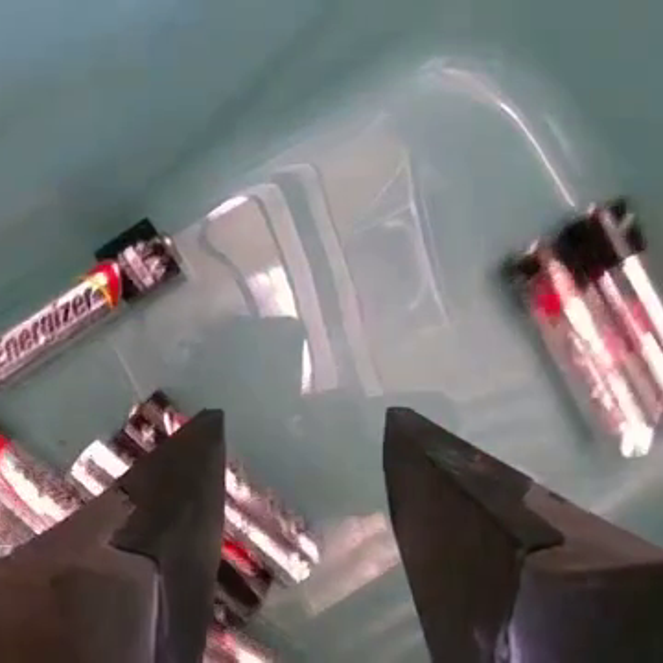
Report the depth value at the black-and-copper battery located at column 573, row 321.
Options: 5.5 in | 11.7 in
5.5 in
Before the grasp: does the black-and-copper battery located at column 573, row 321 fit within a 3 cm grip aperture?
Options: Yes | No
Yes
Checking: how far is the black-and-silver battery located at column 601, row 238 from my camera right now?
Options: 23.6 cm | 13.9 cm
13.9 cm
